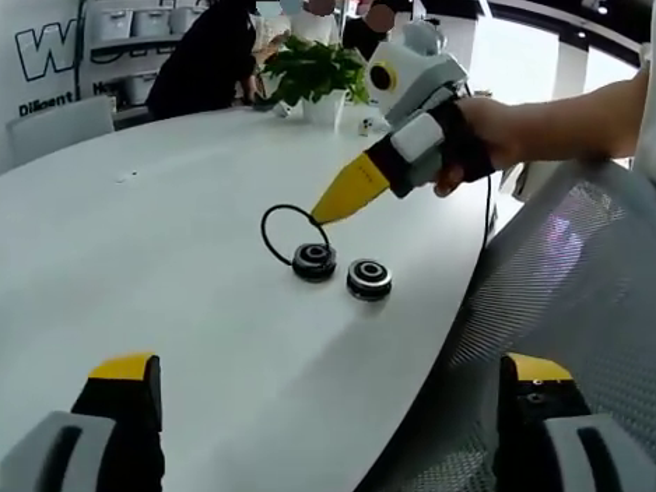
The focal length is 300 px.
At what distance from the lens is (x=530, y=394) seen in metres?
0.069

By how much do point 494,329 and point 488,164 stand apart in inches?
5.81

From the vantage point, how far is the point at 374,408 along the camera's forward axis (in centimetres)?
17.5

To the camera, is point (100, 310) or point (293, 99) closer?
point (100, 310)

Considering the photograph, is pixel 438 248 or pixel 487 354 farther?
pixel 438 248

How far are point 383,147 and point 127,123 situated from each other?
93.19 inches

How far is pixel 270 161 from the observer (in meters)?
0.571

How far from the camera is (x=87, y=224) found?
0.322m

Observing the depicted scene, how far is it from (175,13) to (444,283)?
2472 millimetres

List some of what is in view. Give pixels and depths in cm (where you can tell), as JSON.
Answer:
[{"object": "ring", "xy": [287, 228]}, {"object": "potted plant", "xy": [318, 66], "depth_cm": 78.2}]

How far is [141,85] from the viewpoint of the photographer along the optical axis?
170.8 centimetres

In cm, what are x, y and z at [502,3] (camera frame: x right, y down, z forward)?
(293.8, -405.6, 302.1)

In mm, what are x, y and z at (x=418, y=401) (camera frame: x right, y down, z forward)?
(64, 113, 184)

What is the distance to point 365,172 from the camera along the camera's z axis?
0.169 m

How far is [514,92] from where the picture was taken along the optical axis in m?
3.989

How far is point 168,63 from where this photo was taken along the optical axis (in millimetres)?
988

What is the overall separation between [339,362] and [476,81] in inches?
226.80

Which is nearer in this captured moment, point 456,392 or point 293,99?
point 456,392
